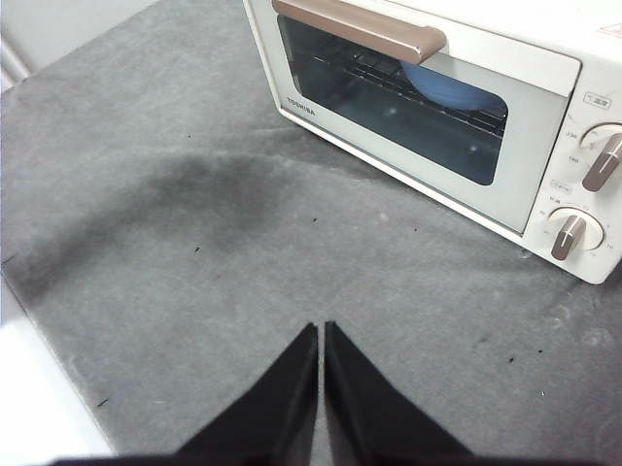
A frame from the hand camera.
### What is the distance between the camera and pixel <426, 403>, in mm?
327

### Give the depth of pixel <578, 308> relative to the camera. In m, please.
0.350

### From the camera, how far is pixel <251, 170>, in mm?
494

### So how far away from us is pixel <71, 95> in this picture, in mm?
637

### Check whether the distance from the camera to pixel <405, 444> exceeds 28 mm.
Yes

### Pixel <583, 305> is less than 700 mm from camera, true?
Yes

